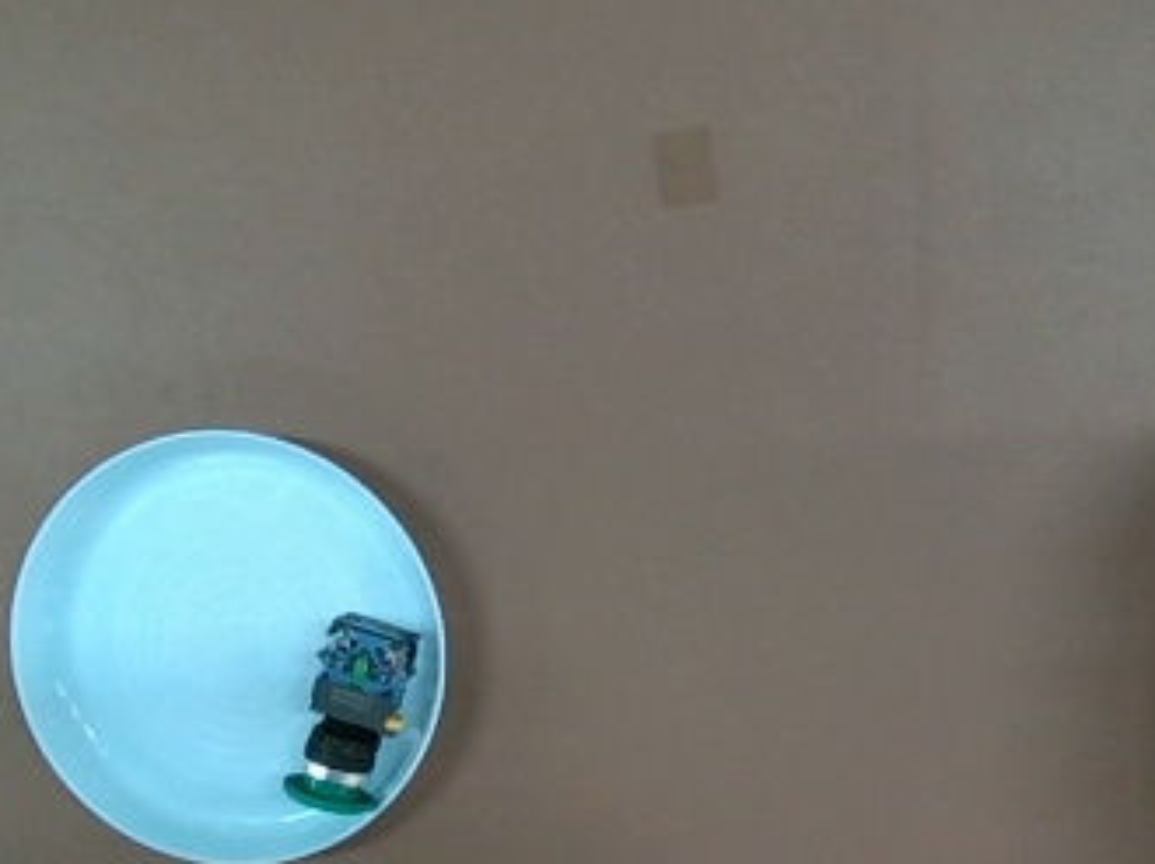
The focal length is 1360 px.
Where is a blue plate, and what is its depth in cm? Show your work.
Location: (190, 575)
Edge pixels: (12, 648), (446, 648)
Size in pixels = 446 - 12 = 434 px
Physical size ≈ 18.5 cm
Depth = focal length × physical size / size in pixels = 1360 × 18.5 / 434 = 58.0 cm
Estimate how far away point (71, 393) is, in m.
0.575
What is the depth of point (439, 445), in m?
0.570
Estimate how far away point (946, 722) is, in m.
0.575
